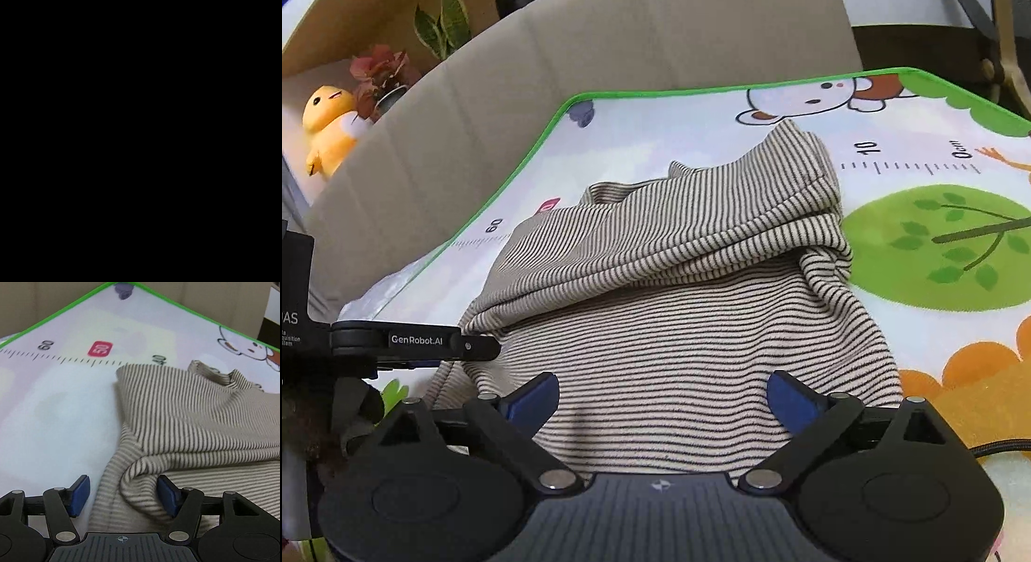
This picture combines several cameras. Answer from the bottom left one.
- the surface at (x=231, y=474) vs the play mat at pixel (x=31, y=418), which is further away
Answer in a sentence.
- Checking the surface at (x=231, y=474) against the play mat at pixel (x=31, y=418), the farther from the camera turns out to be the play mat at pixel (x=31, y=418).
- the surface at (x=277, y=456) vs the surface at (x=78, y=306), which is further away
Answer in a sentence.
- Checking the surface at (x=277, y=456) against the surface at (x=78, y=306), the farther from the camera turns out to be the surface at (x=78, y=306).
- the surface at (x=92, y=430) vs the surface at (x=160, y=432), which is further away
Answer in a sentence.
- Checking the surface at (x=92, y=430) against the surface at (x=160, y=432), the farther from the camera turns out to be the surface at (x=92, y=430).
